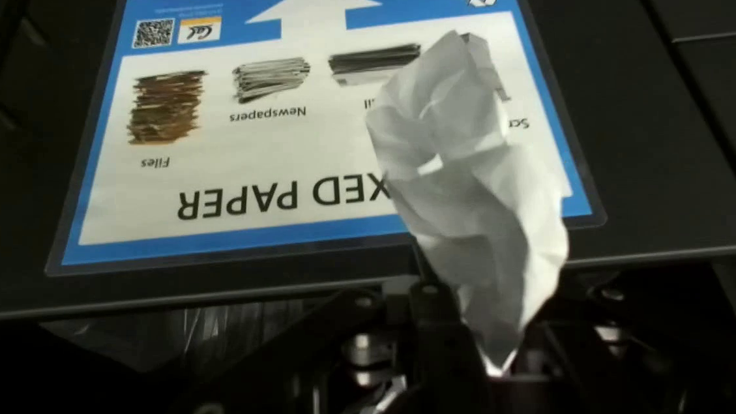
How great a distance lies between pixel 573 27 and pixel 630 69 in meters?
0.048

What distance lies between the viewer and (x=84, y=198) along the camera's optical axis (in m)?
0.274

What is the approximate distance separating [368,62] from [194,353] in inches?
15.06

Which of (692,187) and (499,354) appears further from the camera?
(692,187)

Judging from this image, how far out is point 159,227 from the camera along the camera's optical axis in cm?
26.2

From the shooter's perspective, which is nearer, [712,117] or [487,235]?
[487,235]

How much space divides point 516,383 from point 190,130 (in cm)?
25.6

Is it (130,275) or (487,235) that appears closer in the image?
(487,235)

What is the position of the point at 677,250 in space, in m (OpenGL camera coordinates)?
(0.153, -0.022, -0.240)

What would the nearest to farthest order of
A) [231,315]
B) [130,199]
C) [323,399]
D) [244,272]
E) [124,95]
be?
1. [323,399]
2. [244,272]
3. [130,199]
4. [124,95]
5. [231,315]

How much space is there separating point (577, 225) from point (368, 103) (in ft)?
0.455

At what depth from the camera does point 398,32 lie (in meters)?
0.324

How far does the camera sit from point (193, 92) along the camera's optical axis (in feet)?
1.015

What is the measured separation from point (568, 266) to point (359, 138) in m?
0.133

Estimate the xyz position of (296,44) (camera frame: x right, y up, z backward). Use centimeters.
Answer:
(-4.9, 11.2, -32.5)

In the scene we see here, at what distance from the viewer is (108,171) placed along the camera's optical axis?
28.3 cm

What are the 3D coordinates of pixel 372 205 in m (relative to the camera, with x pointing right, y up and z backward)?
(0.002, 0.001, -0.261)

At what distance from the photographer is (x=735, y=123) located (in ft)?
0.893

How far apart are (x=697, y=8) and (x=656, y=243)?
182mm

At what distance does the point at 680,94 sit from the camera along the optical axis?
285mm

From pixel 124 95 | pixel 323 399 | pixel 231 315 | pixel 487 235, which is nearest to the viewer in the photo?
pixel 323 399

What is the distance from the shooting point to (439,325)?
0.344ft

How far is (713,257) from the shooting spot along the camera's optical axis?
0.243 m
